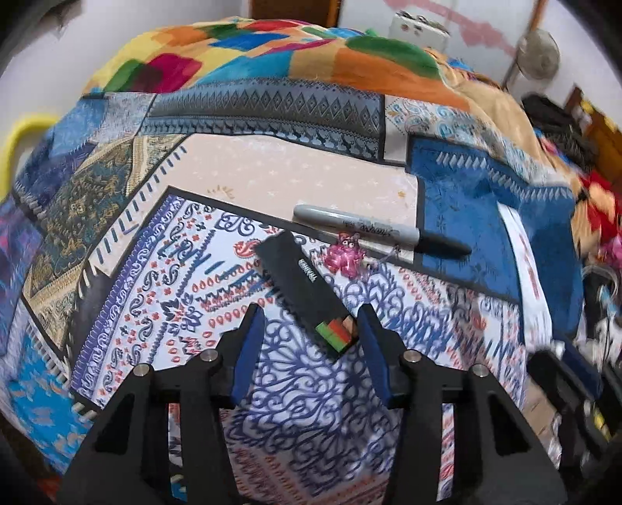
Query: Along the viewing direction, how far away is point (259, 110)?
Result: Roughly 0.25 m from the viewpoint.
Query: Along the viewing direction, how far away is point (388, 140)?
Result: Roughly 0.23 m from the viewpoint.
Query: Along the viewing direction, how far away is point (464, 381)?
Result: Roughly 0.06 m from the viewpoint.
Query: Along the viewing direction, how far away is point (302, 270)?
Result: Roughly 0.13 m from the viewpoint.
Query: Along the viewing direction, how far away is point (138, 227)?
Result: Roughly 0.14 m from the viewpoint.
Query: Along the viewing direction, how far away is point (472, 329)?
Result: Roughly 0.12 m from the viewpoint.
